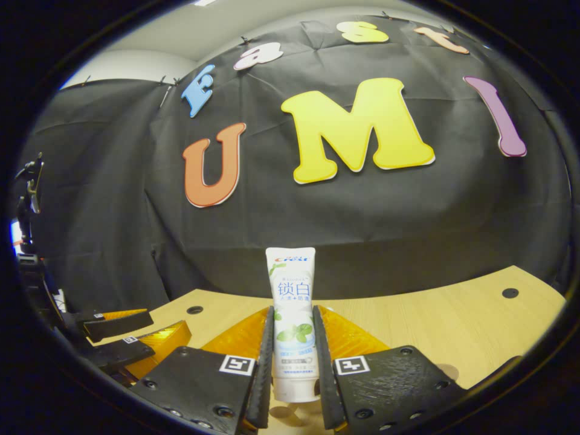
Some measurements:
[request] Tell me the distance from the viewpoint to the toothpaste at 291,314. (Unit: millimeters)
[reply] 113
[request] For this image, determine the depth of the spot at pixel 460,257. (Unit: millimeters)
[reply] 330
[request] Looking from the camera, how much further away is the spot at pixel 171,307 than the spot at pixel 335,355, in millimeters?
[reply] 401
[request] which one is more distant the spot at pixel 379,338 or the spot at pixel 386,277
[reply] spot at pixel 386,277
[request] If I'm looking through this camera, how far away is the spot at pixel 389,249, in millimeters?
[reply] 406
[request] how far away is the spot at pixel 389,249 from the toothpaste at 291,314
(Unit: millimeters)
[reply] 374
[request] Give me the depth of the spot at pixel 343,239. (Unit: millimeters)
[reply] 447
[request] I want to know how far the spot at pixel 379,338 is from the spot at pixel 386,277. (Unit: millimeters)
[reply] 191
